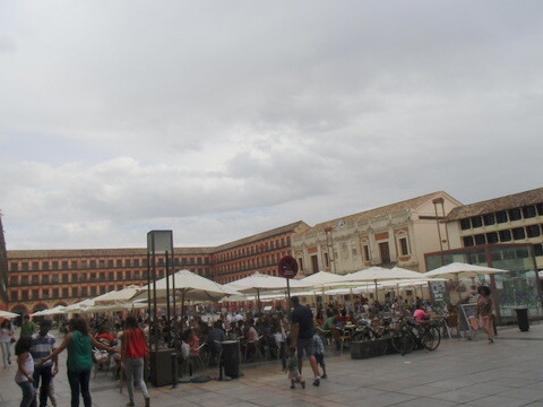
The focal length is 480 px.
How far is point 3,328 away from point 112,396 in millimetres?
8902

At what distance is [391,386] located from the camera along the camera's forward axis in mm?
7700

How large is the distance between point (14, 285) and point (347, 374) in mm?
80643

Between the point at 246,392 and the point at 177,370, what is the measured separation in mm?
1998

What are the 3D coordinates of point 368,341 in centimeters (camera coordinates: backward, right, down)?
(-1147, 232, 333)

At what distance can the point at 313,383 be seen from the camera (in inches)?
321

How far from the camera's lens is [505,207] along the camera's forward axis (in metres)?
41.9

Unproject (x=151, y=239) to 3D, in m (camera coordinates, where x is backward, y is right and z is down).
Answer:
(-9.94, -2.53, 0.75)

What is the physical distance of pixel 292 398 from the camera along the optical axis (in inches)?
286

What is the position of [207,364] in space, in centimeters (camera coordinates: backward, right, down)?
(-1233, -167, 421)

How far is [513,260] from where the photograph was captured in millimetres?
17395

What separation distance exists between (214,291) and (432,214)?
38462 millimetres

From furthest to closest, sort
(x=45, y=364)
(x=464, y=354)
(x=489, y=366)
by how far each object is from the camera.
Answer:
(x=464, y=354)
(x=489, y=366)
(x=45, y=364)

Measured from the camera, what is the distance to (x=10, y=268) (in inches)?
3061

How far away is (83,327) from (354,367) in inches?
228

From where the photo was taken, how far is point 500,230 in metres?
42.5

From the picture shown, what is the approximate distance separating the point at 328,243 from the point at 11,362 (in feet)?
137

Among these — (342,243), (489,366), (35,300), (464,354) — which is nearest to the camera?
(489,366)

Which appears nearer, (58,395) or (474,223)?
(58,395)

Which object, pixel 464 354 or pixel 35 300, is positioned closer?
pixel 464 354

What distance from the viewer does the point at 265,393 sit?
7810mm

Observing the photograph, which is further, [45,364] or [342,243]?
[342,243]

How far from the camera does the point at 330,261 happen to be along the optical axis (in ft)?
179
